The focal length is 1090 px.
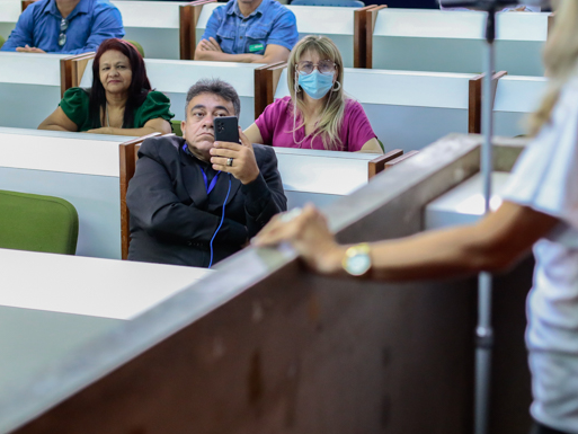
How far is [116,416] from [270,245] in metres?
0.32

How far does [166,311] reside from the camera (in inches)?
41.6

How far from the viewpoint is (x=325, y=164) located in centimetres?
309

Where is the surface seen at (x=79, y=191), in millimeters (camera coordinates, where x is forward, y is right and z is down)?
(3241, -629, -77)

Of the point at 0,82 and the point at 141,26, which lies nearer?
the point at 0,82

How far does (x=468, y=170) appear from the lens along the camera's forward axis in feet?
5.72

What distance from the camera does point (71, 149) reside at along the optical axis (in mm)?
3285

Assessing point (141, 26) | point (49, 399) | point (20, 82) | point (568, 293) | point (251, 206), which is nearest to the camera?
point (49, 399)

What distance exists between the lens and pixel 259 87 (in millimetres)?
3978

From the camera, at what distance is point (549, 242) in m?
1.12

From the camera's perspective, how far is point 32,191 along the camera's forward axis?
3.31 metres

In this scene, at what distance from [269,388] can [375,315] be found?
0.88ft

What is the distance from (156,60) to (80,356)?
11.3 feet

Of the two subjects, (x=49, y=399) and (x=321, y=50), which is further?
(x=321, y=50)

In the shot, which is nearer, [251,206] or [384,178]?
[384,178]

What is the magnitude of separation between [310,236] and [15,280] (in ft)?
4.03

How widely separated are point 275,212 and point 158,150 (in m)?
0.38

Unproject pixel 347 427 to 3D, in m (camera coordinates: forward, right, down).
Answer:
(1.39, 0.07, 0.26)

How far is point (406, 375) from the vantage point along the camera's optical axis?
1563mm

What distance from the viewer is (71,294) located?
217 cm

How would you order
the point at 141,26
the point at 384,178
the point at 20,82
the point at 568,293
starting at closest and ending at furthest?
the point at 568,293
the point at 384,178
the point at 20,82
the point at 141,26

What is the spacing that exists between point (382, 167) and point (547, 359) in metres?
1.84

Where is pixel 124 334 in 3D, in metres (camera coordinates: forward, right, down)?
(1.01, -0.15, 0.11)
